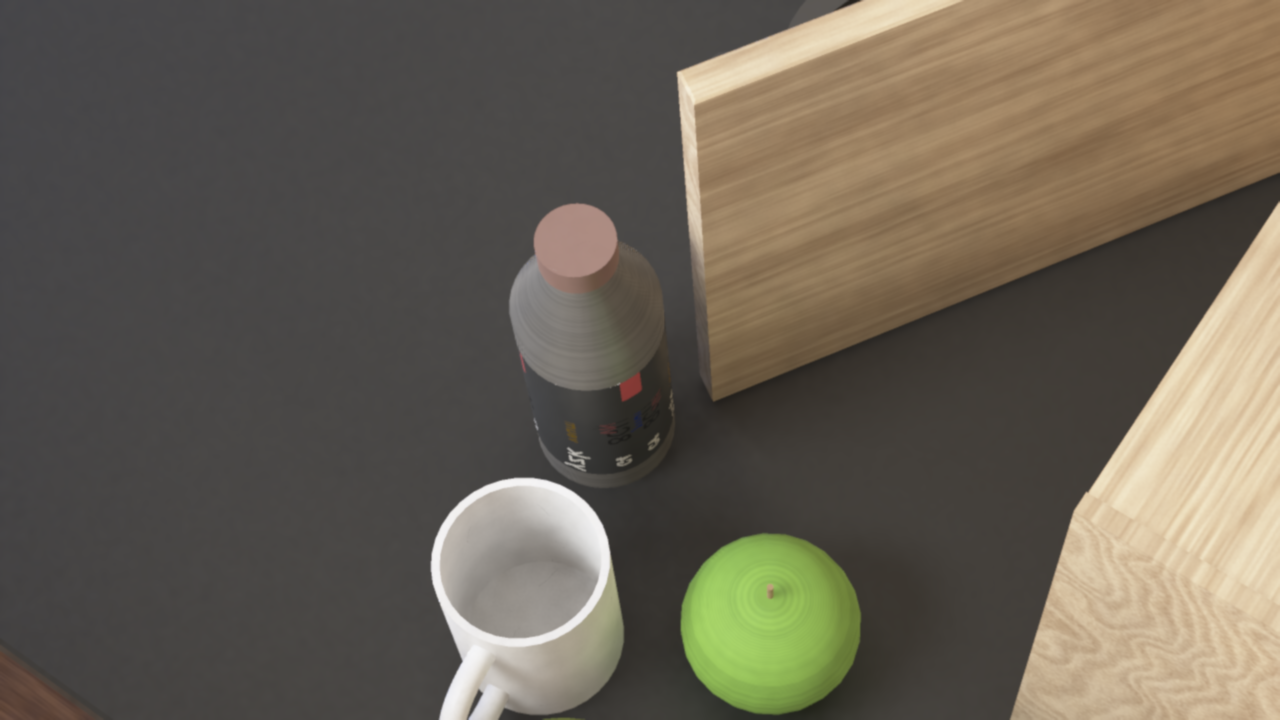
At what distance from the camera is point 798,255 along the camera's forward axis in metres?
0.91

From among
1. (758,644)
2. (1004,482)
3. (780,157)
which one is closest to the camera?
(780,157)

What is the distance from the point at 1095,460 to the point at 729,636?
18.8 cm

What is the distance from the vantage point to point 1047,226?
0.98 m

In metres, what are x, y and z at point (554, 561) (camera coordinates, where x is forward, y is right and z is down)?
(0.965, -0.035, 0.083)

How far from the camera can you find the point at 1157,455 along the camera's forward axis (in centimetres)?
71.4

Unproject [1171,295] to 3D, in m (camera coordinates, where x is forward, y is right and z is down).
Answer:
(1.006, 0.228, -0.028)

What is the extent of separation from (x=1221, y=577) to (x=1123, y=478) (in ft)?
0.14

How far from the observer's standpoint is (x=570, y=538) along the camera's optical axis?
0.93 metres

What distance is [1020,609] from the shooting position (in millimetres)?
950

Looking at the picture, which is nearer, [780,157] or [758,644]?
[780,157]

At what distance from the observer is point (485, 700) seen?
3.019 feet

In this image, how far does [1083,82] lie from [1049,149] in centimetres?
4.4

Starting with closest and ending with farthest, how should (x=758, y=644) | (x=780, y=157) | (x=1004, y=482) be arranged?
(x=780, y=157), (x=758, y=644), (x=1004, y=482)

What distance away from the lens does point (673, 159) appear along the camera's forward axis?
104.8cm

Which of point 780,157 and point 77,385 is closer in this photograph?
point 780,157

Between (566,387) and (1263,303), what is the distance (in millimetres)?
276

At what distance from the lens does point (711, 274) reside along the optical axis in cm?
89.0

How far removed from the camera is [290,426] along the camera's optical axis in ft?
3.29

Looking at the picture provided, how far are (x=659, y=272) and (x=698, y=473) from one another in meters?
0.10

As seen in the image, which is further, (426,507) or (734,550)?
(426,507)

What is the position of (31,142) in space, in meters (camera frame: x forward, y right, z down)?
(1.070, -0.277, -0.099)

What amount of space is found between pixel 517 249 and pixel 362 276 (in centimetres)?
6.9
